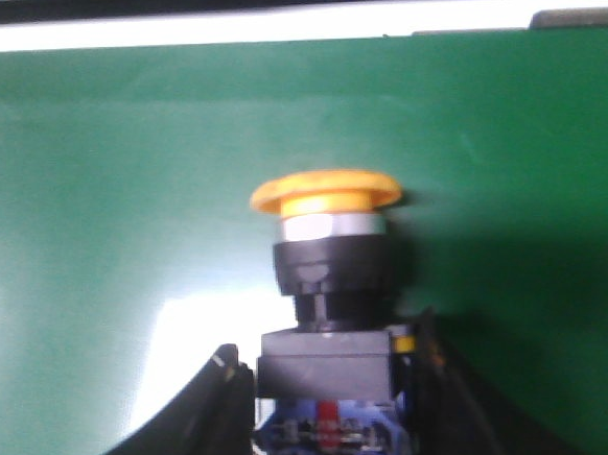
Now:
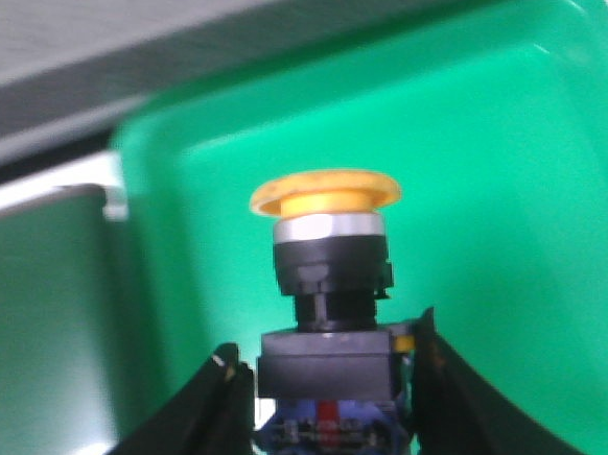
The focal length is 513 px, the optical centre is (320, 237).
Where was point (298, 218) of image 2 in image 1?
moved
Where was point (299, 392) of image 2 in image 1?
moved
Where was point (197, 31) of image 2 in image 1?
out of view
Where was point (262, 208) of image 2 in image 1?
moved
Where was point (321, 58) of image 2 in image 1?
out of view
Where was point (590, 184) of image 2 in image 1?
out of view
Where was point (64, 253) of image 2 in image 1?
out of view
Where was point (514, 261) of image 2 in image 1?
out of view
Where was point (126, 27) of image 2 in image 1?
out of view
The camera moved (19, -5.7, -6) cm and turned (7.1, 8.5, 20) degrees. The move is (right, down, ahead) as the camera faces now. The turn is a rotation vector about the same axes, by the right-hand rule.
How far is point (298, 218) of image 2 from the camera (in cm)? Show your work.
Match in image 1: it moved, so can't triangulate
Depth: about 10.3 cm
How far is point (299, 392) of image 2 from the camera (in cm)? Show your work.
Match in image 1: it moved, so can't triangulate
Depth: about 9.3 cm
